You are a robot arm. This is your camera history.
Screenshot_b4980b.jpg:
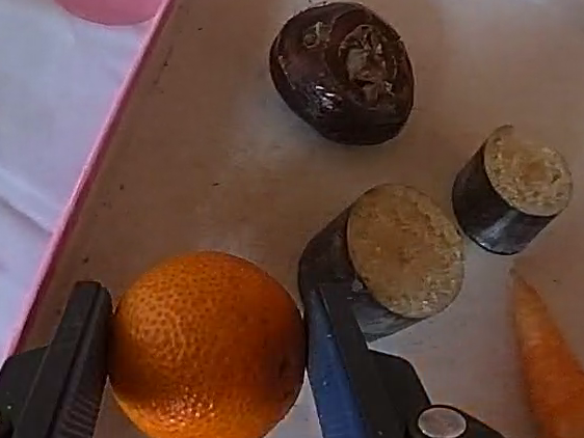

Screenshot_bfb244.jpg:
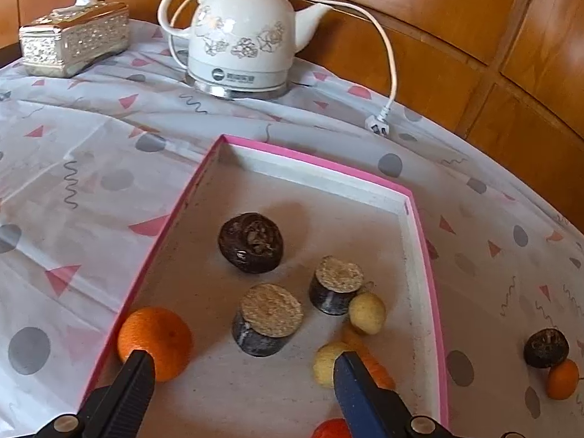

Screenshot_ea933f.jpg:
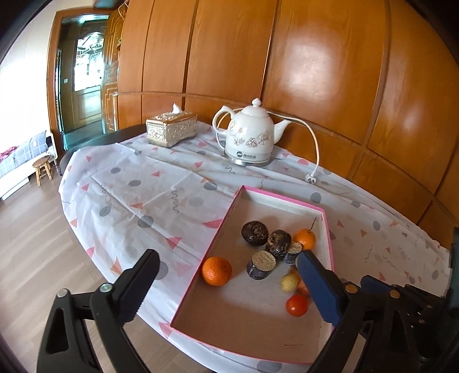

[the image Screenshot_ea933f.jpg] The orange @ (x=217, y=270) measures 3.6 centimeters across.
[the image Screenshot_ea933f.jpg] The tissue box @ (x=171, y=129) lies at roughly 52.5 centimeters from the camera.
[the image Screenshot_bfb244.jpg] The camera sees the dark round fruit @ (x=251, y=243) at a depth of 21.5 centimeters.
